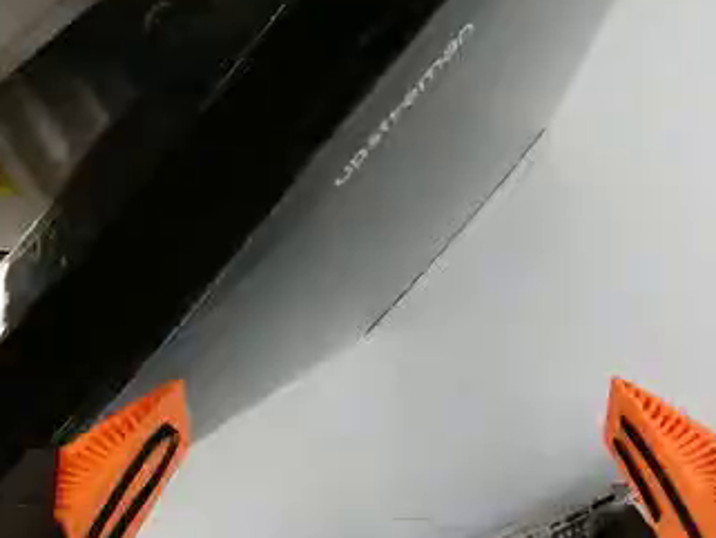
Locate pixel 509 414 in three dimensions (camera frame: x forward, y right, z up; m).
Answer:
(0.897, 0.261, -0.249)

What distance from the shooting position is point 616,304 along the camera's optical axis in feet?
2.834

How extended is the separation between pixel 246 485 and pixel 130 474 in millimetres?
919

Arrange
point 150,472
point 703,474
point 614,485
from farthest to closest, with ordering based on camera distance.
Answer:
point 614,485, point 150,472, point 703,474

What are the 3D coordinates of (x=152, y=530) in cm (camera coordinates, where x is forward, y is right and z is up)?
(103.4, -38.8, -49.6)

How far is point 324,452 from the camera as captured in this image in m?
0.959

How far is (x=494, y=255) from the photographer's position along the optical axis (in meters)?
0.900

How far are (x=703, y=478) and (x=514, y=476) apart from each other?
853 mm

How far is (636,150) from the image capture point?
2.836 ft

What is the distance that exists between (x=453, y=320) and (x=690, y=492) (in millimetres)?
793

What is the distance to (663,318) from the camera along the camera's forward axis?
0.850 metres

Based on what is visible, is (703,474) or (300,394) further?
(300,394)

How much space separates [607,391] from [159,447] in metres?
0.860

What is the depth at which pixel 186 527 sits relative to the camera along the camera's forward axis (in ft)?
3.344

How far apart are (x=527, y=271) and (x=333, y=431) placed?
44.3cm

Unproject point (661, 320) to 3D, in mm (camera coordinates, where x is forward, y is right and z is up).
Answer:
(851, 503, -85)

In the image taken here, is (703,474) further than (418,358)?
No

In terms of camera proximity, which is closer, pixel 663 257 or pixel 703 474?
pixel 703 474

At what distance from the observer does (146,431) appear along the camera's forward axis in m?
0.159

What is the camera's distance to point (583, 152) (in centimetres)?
87.8

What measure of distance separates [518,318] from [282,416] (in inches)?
17.95

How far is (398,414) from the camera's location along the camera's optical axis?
0.932m

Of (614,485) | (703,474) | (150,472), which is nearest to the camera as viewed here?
(703,474)
